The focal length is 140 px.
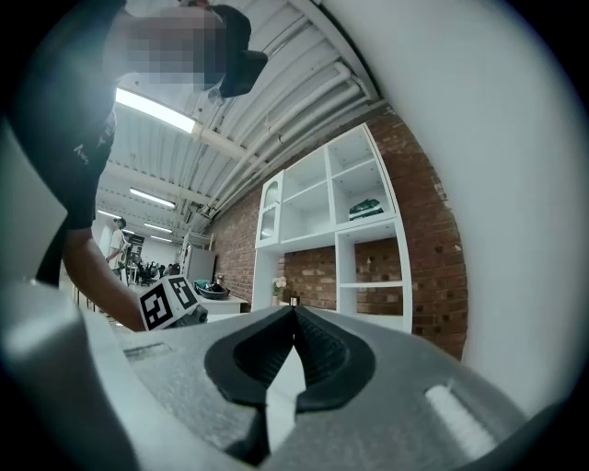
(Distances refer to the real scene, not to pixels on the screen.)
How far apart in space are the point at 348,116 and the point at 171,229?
675.3cm

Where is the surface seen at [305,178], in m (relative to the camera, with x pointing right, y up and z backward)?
(0.098, 0.519, -1.235)

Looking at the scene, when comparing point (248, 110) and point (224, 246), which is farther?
point (224, 246)

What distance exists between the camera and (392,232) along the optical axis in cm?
60.7

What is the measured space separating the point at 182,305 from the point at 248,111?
2222mm

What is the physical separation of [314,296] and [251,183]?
7.081 ft

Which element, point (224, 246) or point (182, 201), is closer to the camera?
point (224, 246)

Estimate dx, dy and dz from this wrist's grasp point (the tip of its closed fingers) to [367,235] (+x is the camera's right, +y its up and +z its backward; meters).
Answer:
(0.385, 0.047, -0.565)

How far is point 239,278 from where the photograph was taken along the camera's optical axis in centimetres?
192.9

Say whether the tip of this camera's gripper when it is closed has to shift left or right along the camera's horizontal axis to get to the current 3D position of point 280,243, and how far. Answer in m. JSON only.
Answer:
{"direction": "left", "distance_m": 0.093}

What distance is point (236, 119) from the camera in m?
1.526

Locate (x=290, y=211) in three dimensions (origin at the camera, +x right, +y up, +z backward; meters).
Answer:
(-0.033, 0.190, -1.100)

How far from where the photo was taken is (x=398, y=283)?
16.98 inches

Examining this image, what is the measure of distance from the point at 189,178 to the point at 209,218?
128.9 cm

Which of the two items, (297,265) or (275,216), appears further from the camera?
(297,265)

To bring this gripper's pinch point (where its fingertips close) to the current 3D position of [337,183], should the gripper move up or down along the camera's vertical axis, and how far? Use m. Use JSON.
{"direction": "up", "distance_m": 0.372}

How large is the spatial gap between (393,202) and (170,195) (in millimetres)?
4916

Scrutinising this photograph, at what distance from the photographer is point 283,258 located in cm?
137.5

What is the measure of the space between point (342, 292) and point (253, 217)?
1814mm

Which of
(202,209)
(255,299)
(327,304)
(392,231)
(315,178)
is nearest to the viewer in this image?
(392,231)

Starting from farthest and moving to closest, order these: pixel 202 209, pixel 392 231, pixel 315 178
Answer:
pixel 202 209
pixel 315 178
pixel 392 231

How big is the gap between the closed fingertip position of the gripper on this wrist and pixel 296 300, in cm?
98.7

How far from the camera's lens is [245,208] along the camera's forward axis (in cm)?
242.7

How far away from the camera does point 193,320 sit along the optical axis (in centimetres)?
17.1

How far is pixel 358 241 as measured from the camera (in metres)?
0.773

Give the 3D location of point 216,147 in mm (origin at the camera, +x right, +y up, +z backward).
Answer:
(-1185, 1332, -1758)

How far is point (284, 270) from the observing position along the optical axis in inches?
51.88
